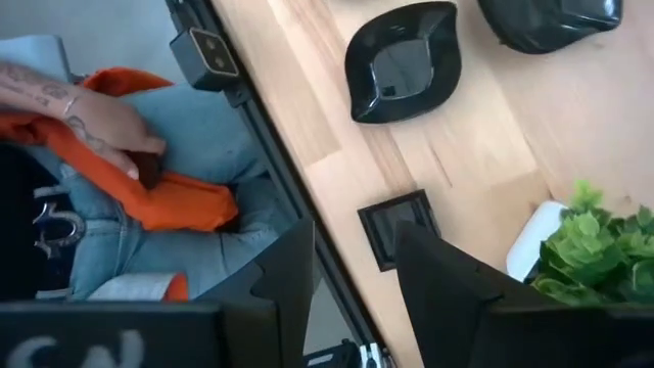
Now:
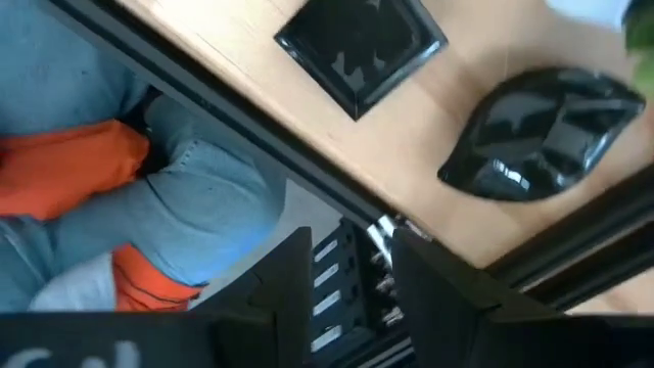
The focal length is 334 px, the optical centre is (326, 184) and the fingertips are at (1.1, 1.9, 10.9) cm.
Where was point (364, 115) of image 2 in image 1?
[387, 270]
